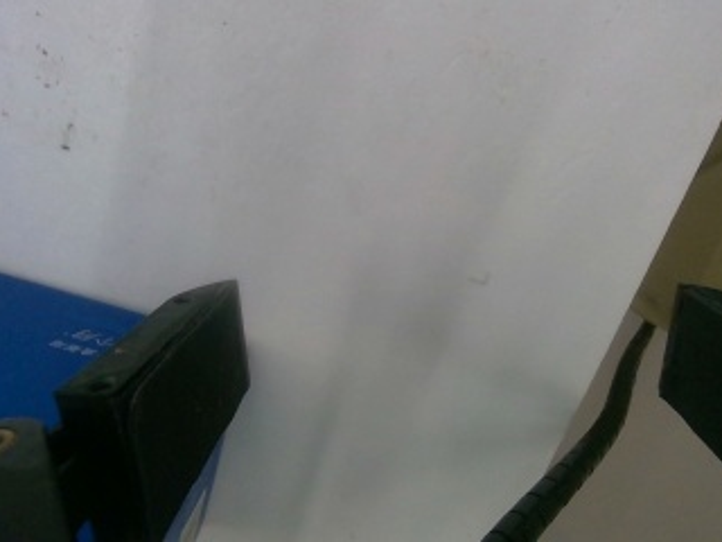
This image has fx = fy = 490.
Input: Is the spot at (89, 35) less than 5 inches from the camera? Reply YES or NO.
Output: NO.
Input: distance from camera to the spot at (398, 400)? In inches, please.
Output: 7.9 inches.
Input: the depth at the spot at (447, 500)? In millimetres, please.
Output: 211 millimetres.
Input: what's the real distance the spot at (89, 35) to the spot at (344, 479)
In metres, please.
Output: 0.195 metres.
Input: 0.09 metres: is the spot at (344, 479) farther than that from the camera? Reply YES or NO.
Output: YES.
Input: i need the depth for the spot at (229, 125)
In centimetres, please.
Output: 18.1 centimetres.
